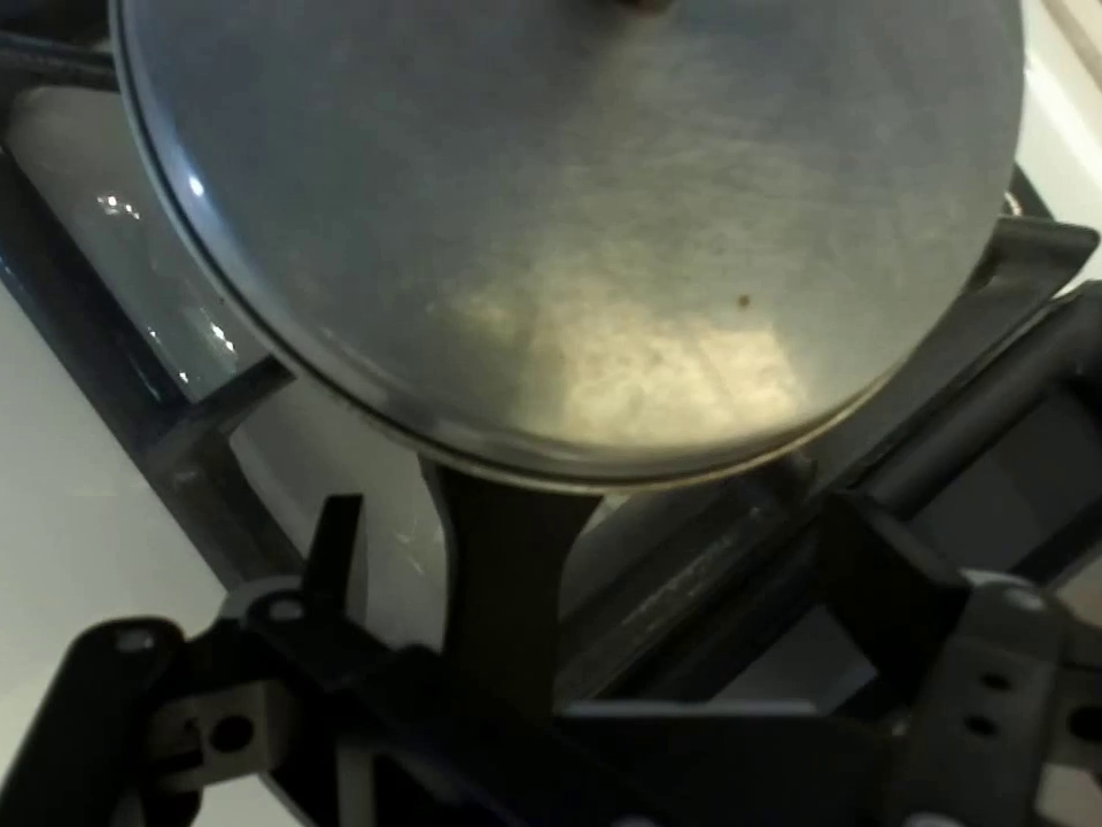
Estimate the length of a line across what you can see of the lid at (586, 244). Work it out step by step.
Actual size ≈ 13.0 cm
Edges: (191, 244), (984, 244)
Size in the image = 984 − 191 = 793 px
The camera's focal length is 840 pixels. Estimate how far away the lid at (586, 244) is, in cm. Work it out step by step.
Distance = focal length × actual size ÷ size in the image = 840 × 13.0 ÷ 793 = 13.8 cm
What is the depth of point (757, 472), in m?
0.231
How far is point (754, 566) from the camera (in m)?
0.233
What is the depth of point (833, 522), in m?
0.154
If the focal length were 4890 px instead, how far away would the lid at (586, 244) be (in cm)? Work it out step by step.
Distance = focal length × actual size ÷ size in the image = 4890 × 13.0 ÷ 793 = 80.2 cm
